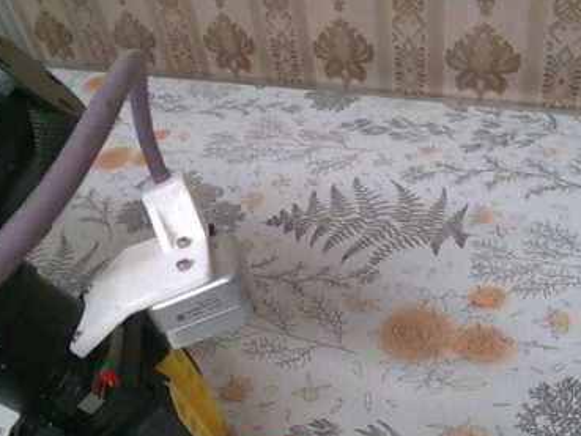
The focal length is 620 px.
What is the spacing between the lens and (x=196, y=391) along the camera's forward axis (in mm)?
307

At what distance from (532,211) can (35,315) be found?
1.178ft

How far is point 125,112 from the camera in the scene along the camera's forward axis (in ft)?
2.248

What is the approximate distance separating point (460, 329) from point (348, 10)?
1.203 ft

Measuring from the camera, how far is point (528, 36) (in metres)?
0.561

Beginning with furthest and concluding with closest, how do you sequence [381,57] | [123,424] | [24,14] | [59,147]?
[24,14] > [381,57] > [123,424] > [59,147]

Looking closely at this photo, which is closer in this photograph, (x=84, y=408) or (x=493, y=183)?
(x=84, y=408)

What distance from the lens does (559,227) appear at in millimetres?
444

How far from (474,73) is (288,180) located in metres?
0.216

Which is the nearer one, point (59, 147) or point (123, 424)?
point (59, 147)

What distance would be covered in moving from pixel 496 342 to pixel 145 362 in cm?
22.1

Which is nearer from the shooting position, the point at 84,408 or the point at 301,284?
the point at 84,408

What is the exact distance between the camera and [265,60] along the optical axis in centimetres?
71.1

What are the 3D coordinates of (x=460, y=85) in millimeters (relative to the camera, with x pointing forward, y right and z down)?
(620, 166, -128)

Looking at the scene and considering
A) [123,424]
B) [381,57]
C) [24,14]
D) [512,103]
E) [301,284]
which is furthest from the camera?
[24,14]

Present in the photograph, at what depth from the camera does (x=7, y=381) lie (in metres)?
0.236

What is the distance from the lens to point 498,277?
417mm

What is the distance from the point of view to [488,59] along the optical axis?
0.590 metres

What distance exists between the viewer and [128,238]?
51.8 cm

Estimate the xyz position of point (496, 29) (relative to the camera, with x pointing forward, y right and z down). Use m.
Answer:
(0.571, 0.184, -0.168)

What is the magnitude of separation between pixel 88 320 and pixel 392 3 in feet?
1.518

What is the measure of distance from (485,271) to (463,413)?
115mm

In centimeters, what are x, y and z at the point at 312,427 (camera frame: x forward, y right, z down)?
(35.2, 1.3, 12.3)
